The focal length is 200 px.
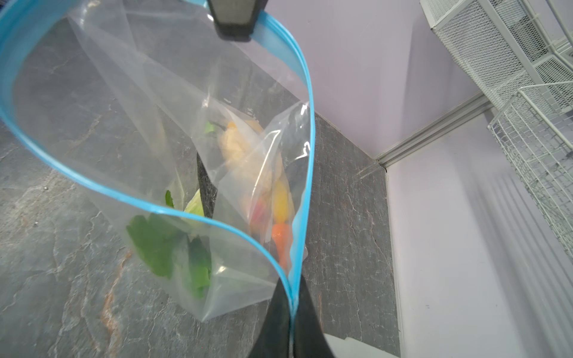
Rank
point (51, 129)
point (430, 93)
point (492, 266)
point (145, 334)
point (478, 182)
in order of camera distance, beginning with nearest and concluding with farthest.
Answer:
point (145, 334), point (51, 129), point (492, 266), point (478, 182), point (430, 93)

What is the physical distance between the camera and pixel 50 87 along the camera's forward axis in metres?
0.24

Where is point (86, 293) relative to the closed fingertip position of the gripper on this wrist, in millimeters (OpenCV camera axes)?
(-191, 58, 97)

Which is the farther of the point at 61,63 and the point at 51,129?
the point at 61,63

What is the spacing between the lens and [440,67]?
476 millimetres

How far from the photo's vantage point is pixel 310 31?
0.49 meters

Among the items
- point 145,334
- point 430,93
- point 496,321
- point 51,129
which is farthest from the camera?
point 430,93

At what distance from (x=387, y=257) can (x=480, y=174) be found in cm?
26.5

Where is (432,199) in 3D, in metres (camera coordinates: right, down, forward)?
(0.350, 0.063, 0.496)

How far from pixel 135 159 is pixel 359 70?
518mm

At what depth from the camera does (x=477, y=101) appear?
494 millimetres

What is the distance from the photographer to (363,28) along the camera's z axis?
18.12 inches

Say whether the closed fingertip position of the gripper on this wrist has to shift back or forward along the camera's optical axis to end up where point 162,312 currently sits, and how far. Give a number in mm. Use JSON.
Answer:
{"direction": "forward", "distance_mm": 119}

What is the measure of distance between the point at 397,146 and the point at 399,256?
32.1 centimetres

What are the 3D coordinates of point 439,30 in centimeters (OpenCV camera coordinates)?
(22.2, -19.7, 29.9)

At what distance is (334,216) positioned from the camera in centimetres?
42.0

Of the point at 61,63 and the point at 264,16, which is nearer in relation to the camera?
the point at 264,16

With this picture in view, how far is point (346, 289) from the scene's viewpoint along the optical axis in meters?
0.35

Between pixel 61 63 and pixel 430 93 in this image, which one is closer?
pixel 61 63

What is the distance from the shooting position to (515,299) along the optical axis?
0.31 m

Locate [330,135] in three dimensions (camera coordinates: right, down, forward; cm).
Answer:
(11.1, -9.4, 55.0)

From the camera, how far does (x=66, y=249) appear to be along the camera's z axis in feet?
0.64

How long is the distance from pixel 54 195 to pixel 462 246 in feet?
2.05

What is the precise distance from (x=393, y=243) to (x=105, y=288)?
0.53m

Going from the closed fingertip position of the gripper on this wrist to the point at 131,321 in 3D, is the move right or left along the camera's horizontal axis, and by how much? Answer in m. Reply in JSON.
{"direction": "left", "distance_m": 0.155}

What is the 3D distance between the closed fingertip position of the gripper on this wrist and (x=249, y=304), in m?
0.20

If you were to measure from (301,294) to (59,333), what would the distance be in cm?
23.9
